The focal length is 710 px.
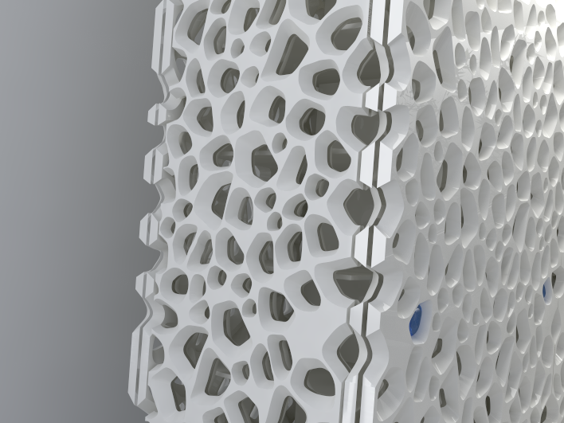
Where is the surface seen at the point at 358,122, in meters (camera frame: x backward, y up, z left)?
(-3.64, 0.45, -0.39)

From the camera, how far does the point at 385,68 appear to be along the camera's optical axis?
102 inches

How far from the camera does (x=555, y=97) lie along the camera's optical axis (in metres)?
3.85

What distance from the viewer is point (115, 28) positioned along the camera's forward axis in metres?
4.32

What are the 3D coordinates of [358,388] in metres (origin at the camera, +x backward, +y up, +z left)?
(-2.53, -0.63, -0.27)

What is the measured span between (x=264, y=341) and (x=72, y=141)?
2.01 meters

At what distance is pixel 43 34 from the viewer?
12.8ft

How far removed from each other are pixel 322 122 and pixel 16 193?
171cm

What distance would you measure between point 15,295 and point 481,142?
2.56 metres

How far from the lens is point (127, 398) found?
177 inches

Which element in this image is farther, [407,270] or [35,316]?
[35,316]

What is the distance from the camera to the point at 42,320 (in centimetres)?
396

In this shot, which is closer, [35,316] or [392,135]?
[392,135]

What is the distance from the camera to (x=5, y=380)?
378cm

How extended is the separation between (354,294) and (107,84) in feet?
6.54

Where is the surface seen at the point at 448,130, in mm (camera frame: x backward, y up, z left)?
(-2887, 323, -664)

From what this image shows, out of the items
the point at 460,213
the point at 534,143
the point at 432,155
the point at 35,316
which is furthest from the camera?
the point at 35,316

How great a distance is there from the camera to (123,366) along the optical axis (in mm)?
4466

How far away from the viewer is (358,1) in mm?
2586

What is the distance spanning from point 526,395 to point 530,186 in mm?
1096

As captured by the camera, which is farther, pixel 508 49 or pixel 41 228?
pixel 41 228

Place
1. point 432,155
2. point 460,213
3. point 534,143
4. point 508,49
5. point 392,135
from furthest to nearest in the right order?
point 534,143 → point 508,49 → point 460,213 → point 432,155 → point 392,135

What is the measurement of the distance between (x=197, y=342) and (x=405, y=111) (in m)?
1.66
